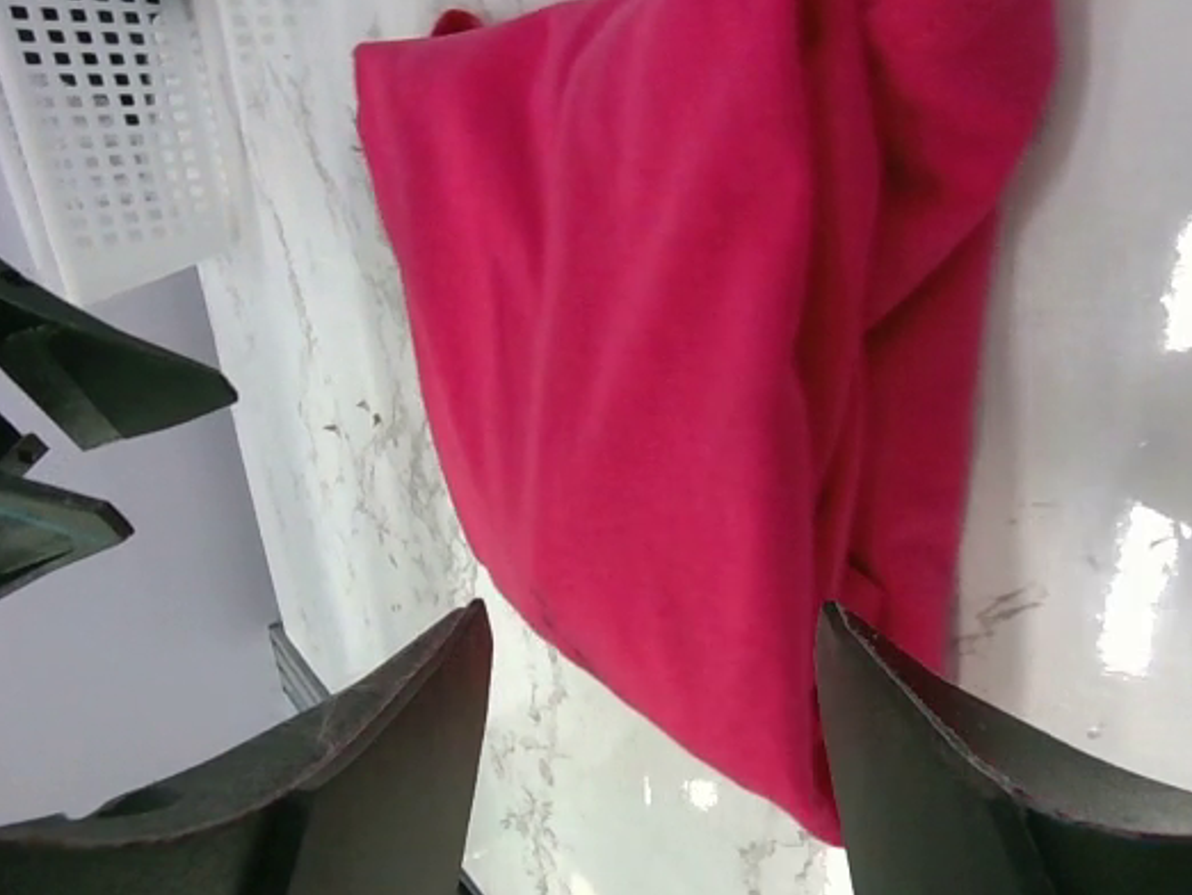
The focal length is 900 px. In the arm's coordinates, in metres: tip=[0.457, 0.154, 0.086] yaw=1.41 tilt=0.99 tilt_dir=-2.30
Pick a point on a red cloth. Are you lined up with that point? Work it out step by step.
Red cloth: pixel (683, 199)
Where the gripper would land if lowered vertically: (790, 572)
Offset right in the image ≈ -0.031 m
Offset up in the image ≈ 0.065 m
Image right, in the arm's axes = (cos(yaw), sin(yaw)) = (cos(1.41), sin(1.41)) = (0.160, 0.987)
Image up, in the arm's axes = (-sin(yaw), cos(yaw)) = (-0.987, 0.160)
Move = offset right × image right + offset up × image up = -0.031 × (0.160, 0.987) + 0.065 × (-0.987, 0.160) = (-0.069, -0.020) m
New position = tip + move = (0.457, 0.154) + (-0.069, -0.020) = (0.388, 0.134) m
Length of the move = √((-0.069)² + (-0.020)²) = 0.072 m
Lined up (within 0.02 m)? 0.072 ≥ 0.02, so no
